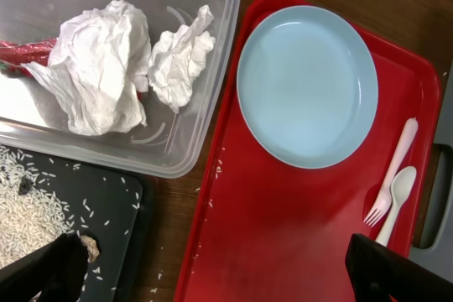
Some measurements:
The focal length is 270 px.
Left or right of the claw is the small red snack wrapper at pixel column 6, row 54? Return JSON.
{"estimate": "left"}

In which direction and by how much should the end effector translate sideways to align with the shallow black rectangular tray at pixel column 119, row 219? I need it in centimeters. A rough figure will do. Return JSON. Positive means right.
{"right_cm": -10}

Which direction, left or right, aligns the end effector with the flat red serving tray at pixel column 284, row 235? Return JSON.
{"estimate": "right"}

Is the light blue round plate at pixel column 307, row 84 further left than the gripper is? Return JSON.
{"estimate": false}

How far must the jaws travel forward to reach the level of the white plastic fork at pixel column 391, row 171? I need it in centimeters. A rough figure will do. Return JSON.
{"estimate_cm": 24}

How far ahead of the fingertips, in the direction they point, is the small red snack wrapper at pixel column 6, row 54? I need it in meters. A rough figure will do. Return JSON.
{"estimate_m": 0.17}

